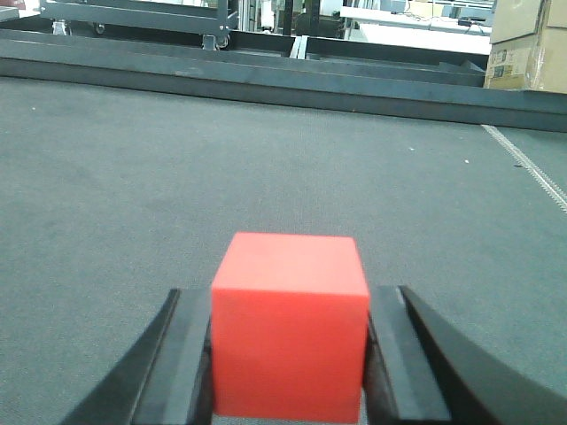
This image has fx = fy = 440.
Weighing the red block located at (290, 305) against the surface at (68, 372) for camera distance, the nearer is the red block located at (290, 305).
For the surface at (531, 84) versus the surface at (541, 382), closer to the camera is the surface at (541, 382).
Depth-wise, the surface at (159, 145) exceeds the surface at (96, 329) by 341 mm.
